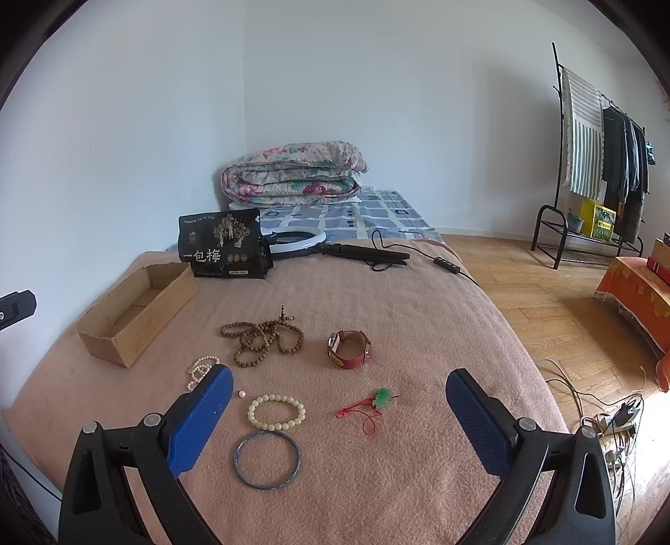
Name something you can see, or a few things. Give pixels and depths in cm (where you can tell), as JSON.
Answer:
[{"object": "cream bracelet", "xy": [276, 412]}, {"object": "bed", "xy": [418, 335], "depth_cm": 37.0}]

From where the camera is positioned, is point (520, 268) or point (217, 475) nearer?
point (217, 475)

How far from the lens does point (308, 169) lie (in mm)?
1172

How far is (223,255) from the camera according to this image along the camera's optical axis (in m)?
0.543

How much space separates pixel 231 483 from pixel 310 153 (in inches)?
49.55

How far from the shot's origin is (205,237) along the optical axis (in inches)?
21.25

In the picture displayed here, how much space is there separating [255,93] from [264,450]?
191.8 cm

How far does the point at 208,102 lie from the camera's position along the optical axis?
0.943 metres

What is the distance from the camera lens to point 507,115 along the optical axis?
1246 mm

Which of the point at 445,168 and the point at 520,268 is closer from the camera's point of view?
the point at 520,268

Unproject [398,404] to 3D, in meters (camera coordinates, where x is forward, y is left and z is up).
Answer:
(0.271, -0.072, -0.131)

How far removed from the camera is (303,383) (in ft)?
0.997

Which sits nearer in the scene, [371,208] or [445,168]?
[371,208]

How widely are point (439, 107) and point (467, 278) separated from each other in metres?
1.489

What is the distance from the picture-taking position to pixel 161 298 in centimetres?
38.0

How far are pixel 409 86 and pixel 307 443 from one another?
188.8 centimetres

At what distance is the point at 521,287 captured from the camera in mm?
1095

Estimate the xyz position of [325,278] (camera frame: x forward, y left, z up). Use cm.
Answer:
(54.0, 2.1, 2.6)
